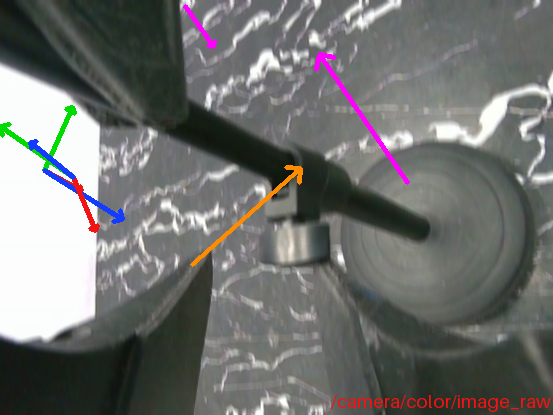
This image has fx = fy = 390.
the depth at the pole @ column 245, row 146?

About 0.115 m.

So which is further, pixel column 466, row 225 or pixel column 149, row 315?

Pixel column 466, row 225.

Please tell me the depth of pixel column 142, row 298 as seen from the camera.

About 0.096 m.

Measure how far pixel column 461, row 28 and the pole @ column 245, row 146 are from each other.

About 0.215 m.

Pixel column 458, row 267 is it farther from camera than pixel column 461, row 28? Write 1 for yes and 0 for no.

0

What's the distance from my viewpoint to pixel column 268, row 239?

About 0.138 m.

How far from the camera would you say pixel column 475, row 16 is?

About 0.251 m.

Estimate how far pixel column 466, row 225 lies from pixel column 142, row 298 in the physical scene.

About 0.185 m.

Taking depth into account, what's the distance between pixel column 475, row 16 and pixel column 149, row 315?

About 0.270 m.

